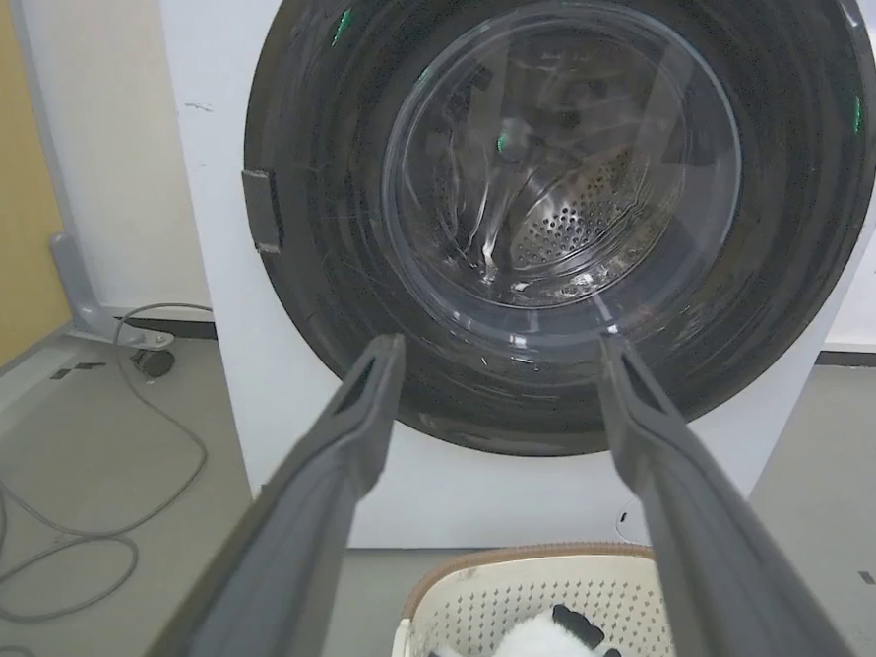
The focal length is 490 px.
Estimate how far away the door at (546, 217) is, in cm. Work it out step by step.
True size ≈ 48.9 cm
Opposite edges: (249, 217), (864, 217)
Size in the image = 864 − 249 = 615 px
Distance from the camera = focal length × true size / size in the image = 490 × 48.9 / 615 = 39.0 cm
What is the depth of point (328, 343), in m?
0.43
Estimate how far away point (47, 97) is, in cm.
79.5
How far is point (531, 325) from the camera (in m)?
0.51
